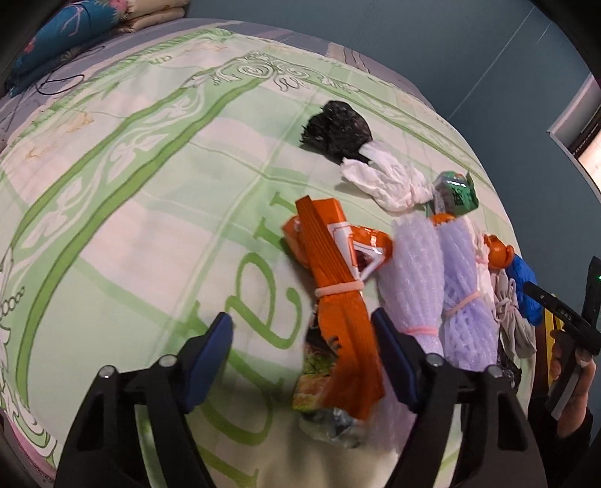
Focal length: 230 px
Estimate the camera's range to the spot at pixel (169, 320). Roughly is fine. Approx. 11 centimeters.
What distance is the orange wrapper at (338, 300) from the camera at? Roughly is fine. Approx. 12 centimeters.
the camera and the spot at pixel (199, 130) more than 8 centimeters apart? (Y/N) Y.
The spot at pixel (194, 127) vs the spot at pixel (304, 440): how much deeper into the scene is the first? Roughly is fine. Approx. 9 centimeters.
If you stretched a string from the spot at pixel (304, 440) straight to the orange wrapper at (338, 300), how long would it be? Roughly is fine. Approx. 8 centimeters.
